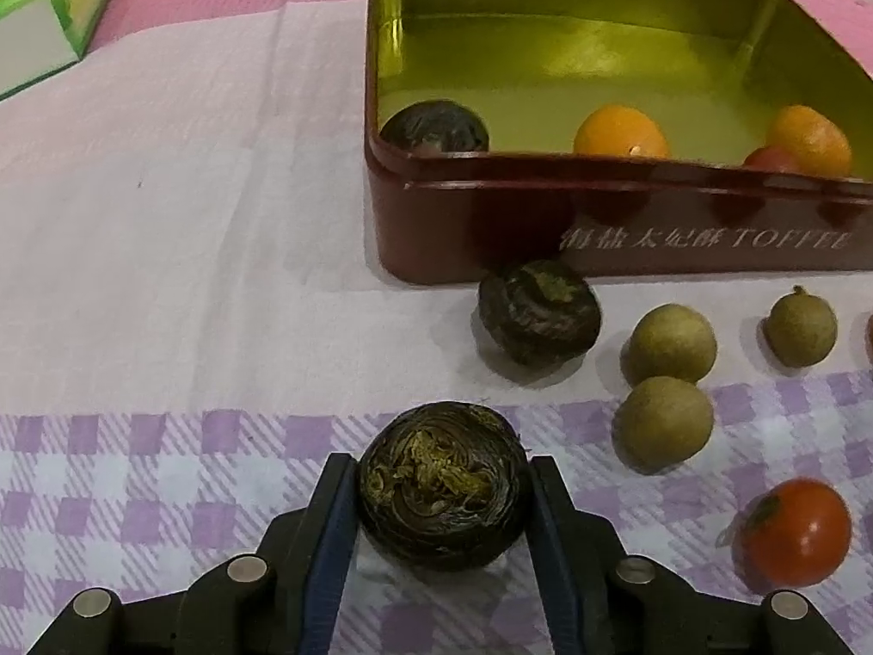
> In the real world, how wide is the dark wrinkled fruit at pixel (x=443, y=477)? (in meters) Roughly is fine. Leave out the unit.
0.04
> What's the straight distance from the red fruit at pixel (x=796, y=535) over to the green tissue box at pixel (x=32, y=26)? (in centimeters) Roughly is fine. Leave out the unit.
43
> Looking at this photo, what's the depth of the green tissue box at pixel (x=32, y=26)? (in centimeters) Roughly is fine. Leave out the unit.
21
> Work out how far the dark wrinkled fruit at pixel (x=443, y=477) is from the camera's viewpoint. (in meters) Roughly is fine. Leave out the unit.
0.10
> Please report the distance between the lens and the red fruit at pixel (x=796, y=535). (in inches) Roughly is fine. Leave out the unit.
4
